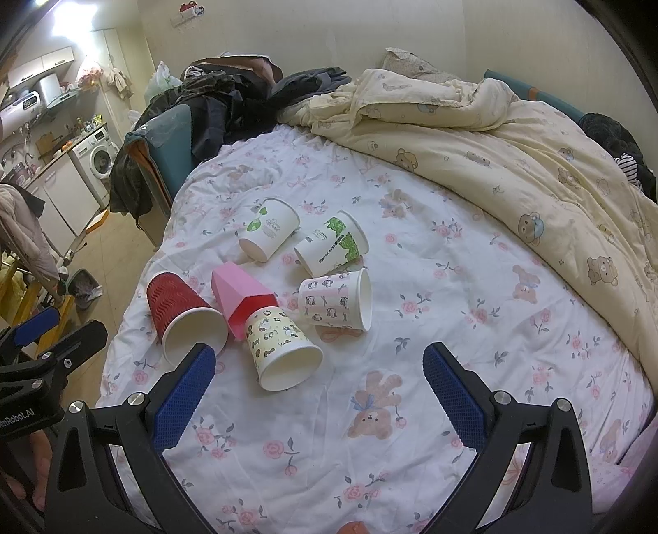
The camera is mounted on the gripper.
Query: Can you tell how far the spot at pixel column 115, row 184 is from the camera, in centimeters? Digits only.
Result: 65
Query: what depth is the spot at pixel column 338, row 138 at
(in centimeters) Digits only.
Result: 60
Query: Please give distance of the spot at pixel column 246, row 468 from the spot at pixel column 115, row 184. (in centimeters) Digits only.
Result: 96
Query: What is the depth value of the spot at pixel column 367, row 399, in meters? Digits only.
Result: 0.23
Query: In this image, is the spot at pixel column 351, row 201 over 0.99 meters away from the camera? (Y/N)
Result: N
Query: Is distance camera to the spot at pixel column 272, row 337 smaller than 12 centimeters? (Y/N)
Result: N
